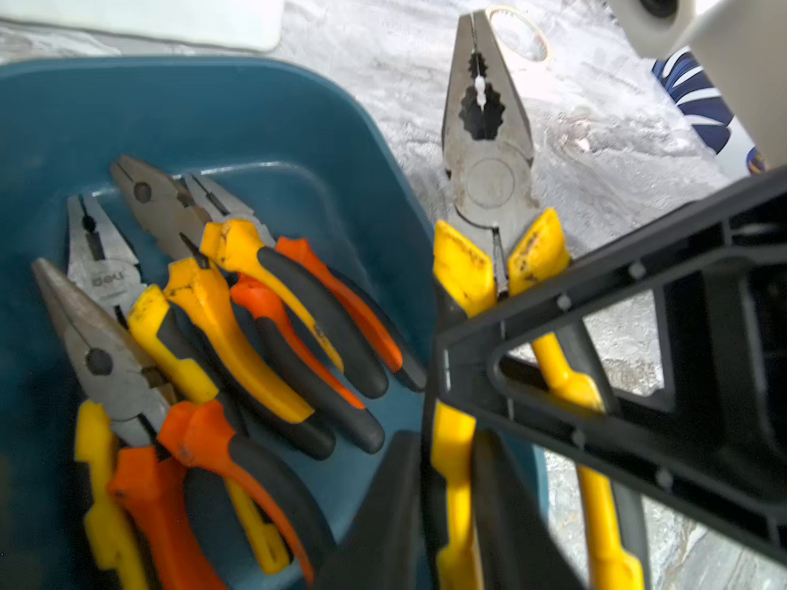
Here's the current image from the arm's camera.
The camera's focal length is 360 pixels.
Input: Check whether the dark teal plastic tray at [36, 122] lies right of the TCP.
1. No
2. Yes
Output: 1
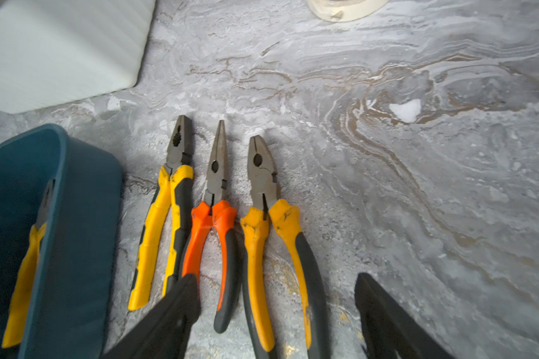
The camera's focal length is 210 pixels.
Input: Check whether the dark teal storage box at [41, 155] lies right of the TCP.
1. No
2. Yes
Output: 1
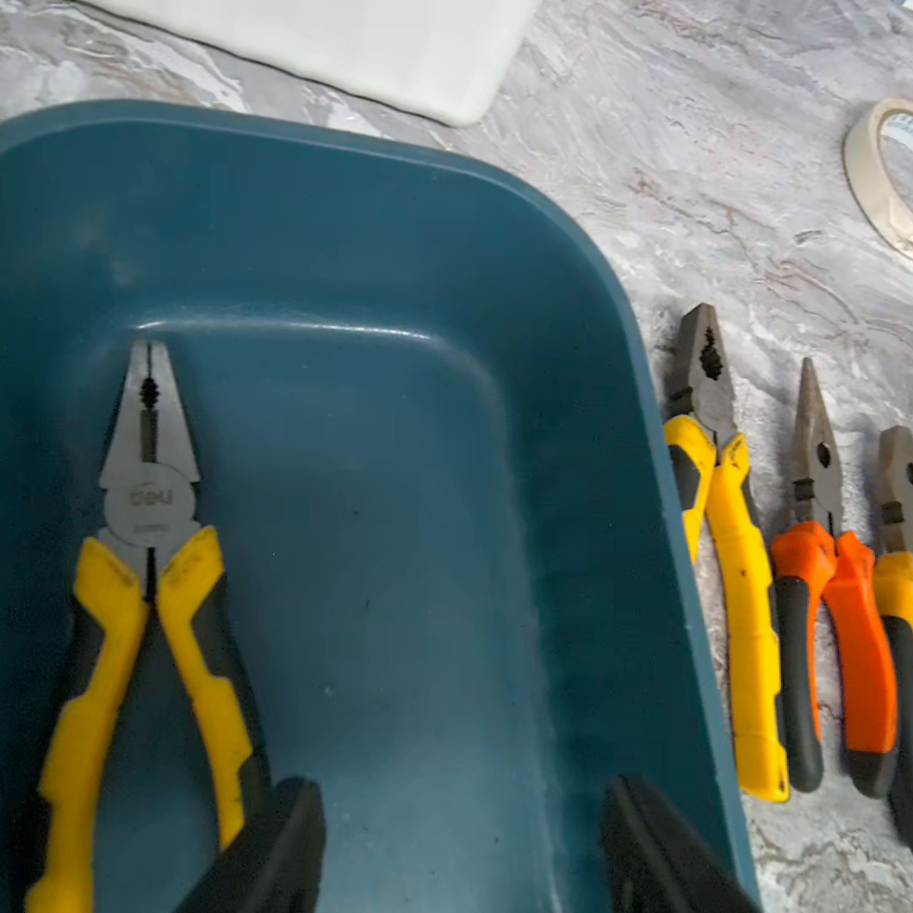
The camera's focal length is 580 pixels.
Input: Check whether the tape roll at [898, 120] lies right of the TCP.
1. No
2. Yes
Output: 2
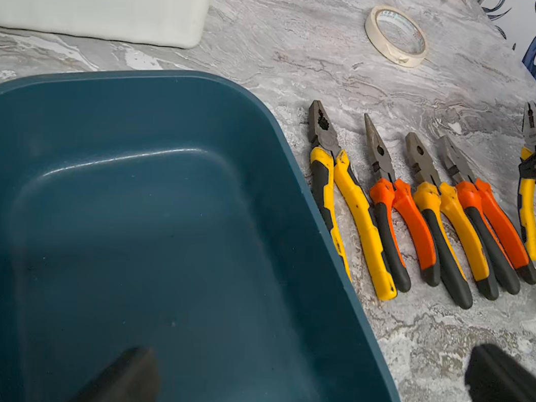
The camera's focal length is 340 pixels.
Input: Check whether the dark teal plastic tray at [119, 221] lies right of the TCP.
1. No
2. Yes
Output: 1
